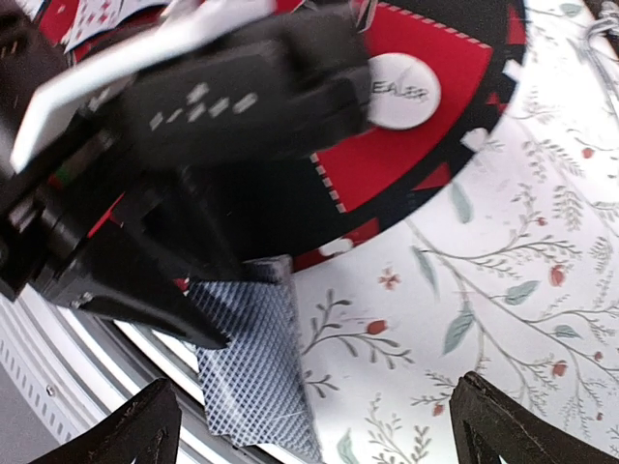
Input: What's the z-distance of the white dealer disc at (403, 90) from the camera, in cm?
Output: Approximately 16.4 cm.
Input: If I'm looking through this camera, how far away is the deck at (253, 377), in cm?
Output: Somewhere near 14.6 cm.
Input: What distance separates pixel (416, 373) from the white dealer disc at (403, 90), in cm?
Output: 15.2 cm
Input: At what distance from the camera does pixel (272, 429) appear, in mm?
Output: 144 mm from the camera.
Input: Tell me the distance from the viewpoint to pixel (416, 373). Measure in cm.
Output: Roughly 15.7 cm from the viewpoint.
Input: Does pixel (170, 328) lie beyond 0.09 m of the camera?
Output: Yes.
